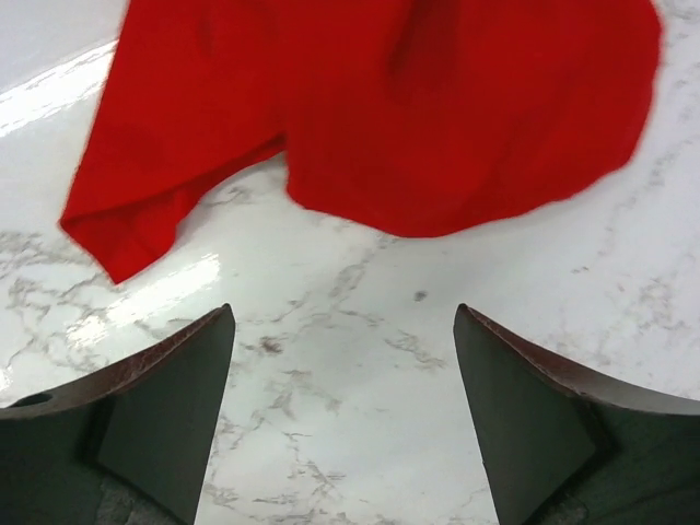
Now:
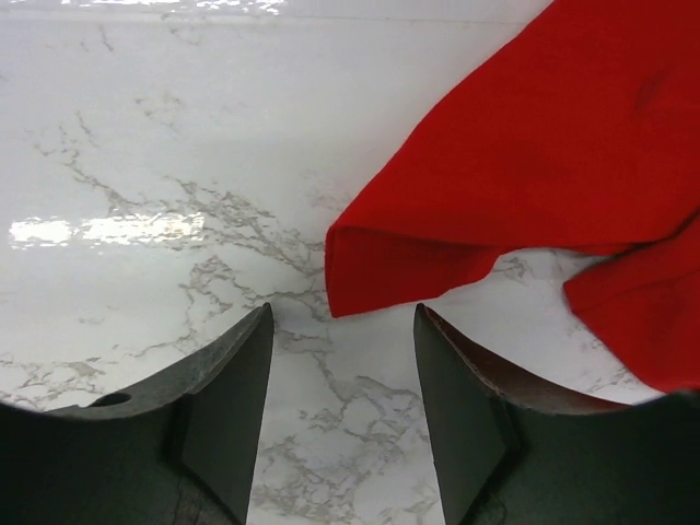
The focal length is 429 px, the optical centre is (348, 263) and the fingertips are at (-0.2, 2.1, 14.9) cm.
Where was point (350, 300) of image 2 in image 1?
[121, 269]
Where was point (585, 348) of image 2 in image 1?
[339, 230]
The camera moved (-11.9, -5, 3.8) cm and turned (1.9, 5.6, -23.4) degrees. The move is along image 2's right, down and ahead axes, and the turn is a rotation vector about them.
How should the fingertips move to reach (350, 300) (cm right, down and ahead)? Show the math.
Same point in image 1: (121, 269)
Lens distortion: small
With the camera's turn undone = (121, 269) rotated by (-1.9, -5.6, 23.4) degrees = (81, 179)
Parallax in x = 81 - 350 = -269 px
Pixels from centre = 81 - 348 = -267 px
Depth = (focal length × move right - pixels from centre × move ahead) / parallax = (429 × (-11.9) - (-267) × 3.8) / (-269) = (-5105.1 - (-1014.6)) / (-269) = -4090.5 / (-269) = 15.2 cm
Right of the camera = (x - centre x) × depth / focal length = (350 - 348) × 15.2 / 429 = 0.1 cm
Down from the camera = (y - centre y) × depth / focal length = (300 - 263) × 15.2 / 429 = 1.3 cm
Offset = (right, down, depth) - fingertips = (0.1, 1.3, 15.2) - (-0.2, 2.1, 14.9) = (0.3, -0.8, 0.3) cm
Would the fingertips close on that exact spot? maybe
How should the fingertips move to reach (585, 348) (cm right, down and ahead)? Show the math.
Same point in image 1: (339, 230)
Lens distortion: small
With the camera's turn undone = (339, 230) rotated by (-1.9, -5.6, 23.4) degrees = (309, 234)
Parallax in x = 309 - 585 = -276 px
Pixels from centre = 309 - 348 = -39 px
Depth = (focal length × move right - pixels from centre × move ahead) / parallax = (429 × (-11.9) - (-39) × 3.8) / (-276) = (-5105.1 - (-148.2)) / (-276) = -4956.9 / (-276) = 18.0 cm
Right of the camera ≈ 10.1 cm
Down from the camera ≈ 3.6 cm
Offset = (right, down, depth) - fingertips = (10.1, 3.6, 18.0) - (-0.2, 2.1, 14.9) = (10.3, 1.5, 3.1) cm
Would the fingertips close on that exact spot? no
